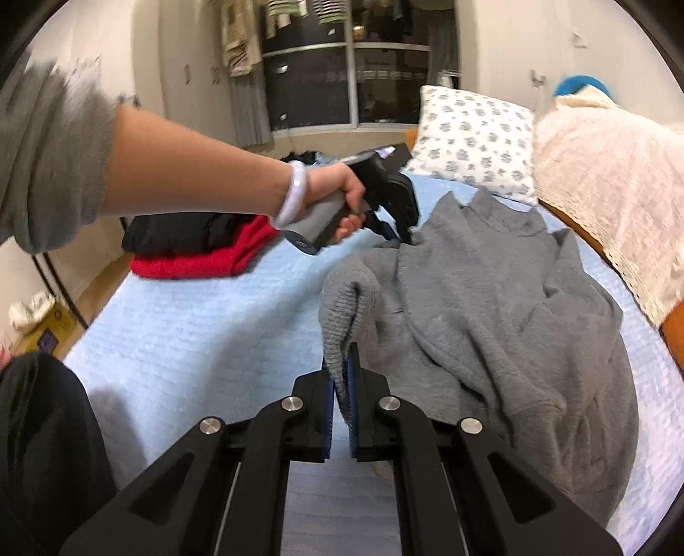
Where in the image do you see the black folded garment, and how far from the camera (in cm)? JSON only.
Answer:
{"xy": [179, 233], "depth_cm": 43.2}

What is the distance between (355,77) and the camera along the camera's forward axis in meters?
2.018

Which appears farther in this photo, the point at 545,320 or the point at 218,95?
the point at 218,95

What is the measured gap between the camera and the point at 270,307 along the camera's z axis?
39.3 centimetres

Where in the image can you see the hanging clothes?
[239, 38]

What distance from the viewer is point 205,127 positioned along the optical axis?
5.475 feet

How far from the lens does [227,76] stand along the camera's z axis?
5.612ft

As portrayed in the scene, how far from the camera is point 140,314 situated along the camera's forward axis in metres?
0.394

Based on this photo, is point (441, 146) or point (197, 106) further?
point (197, 106)

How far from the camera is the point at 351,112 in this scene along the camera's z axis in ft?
7.454

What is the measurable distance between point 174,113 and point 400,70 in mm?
2079

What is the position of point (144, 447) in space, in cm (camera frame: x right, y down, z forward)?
(-25.3, 20.4, 21.7)

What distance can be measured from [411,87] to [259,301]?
271.8 cm

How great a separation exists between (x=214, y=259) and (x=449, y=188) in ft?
2.082

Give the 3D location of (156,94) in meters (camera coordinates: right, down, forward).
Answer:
(-1.144, -1.167, 0.980)

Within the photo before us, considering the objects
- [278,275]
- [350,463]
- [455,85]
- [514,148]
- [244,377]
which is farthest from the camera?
[455,85]

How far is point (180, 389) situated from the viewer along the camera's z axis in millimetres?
288

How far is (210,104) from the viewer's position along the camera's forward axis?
162.7cm

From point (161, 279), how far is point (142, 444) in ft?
1.148
